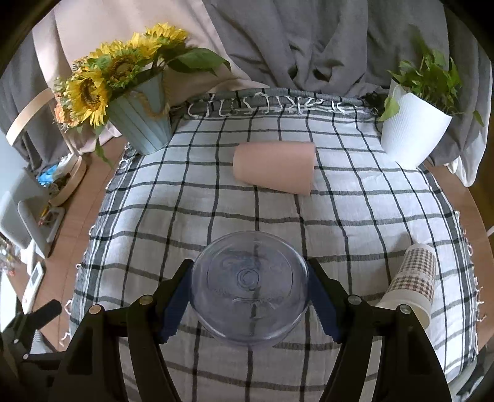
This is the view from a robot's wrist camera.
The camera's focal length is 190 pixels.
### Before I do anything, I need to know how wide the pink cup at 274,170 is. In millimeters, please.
66 millimeters

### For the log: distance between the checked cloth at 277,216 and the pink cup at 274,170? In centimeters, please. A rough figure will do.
6 centimeters

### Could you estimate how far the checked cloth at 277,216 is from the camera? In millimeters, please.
248 millimeters

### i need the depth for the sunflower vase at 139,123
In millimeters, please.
288 millimeters

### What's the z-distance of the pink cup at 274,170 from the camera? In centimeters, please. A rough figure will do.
23 centimeters

